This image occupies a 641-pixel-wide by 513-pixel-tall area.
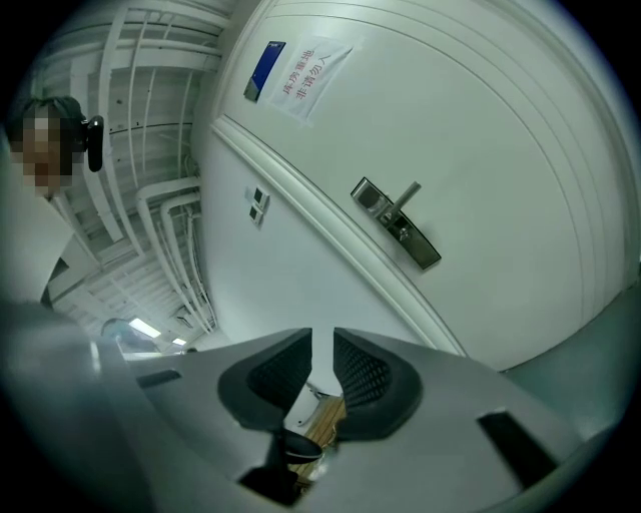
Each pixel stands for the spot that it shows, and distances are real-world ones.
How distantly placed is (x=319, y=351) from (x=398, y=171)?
1119 millimetres

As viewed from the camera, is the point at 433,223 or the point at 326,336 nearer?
the point at 433,223

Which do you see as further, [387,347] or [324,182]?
[324,182]

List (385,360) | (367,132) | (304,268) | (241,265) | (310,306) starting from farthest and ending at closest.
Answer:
1. (241,265)
2. (310,306)
3. (304,268)
4. (367,132)
5. (385,360)

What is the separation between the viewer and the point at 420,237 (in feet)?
1.250

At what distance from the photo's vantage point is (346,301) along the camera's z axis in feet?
2.084

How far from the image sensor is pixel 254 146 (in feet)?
1.713

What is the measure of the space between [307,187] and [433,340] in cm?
74.6

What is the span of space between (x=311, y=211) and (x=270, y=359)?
1.618ft

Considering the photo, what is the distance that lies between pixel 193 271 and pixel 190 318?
1936 mm

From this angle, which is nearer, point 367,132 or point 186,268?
point 367,132

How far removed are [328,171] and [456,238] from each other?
0.426 meters

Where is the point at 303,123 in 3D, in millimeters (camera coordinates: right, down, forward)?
(-58, -426, 400)

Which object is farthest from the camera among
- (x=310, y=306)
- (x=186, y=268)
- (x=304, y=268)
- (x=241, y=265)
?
(x=186, y=268)

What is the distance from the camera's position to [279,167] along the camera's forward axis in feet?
1.676

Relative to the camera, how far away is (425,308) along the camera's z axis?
461mm

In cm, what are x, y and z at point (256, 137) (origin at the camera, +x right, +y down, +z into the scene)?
(-27.3, -49.1, 51.3)

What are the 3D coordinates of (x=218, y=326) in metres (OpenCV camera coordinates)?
(-2.629, 1.834, 3.205)

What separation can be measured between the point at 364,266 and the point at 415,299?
0.219 meters

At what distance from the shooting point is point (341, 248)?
0.512 m

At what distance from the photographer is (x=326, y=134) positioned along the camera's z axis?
0.388 metres

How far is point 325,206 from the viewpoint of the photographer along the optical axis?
0.495m

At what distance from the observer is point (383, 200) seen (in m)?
0.390
